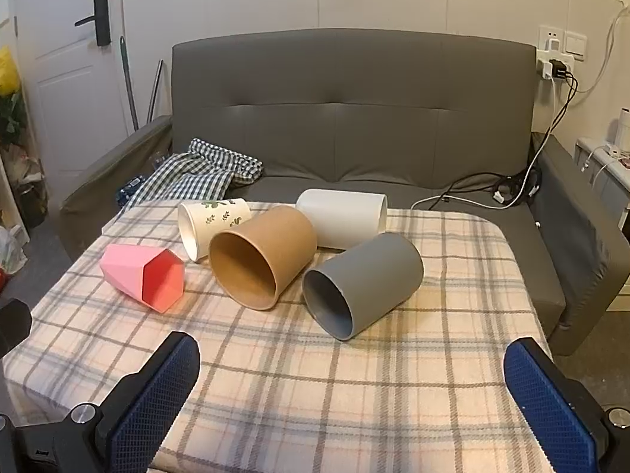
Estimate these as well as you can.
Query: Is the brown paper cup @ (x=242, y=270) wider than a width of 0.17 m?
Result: no
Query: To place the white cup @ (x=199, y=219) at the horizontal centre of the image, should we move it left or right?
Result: right
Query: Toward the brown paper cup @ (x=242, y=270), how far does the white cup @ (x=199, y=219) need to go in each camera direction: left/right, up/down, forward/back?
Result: right: 0.054 m, down: 0.057 m and back: 0.004 m
